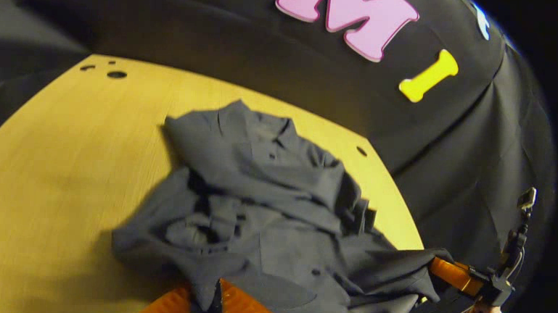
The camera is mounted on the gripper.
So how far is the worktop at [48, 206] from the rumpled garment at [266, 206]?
29.8 cm
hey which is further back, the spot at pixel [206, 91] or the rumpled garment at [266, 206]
the spot at pixel [206, 91]
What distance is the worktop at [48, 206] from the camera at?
17.2 cm
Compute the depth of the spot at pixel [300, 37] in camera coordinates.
55.6 cm
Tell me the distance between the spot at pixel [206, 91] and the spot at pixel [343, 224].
50.0 cm
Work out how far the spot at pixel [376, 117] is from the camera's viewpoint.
84.4 cm
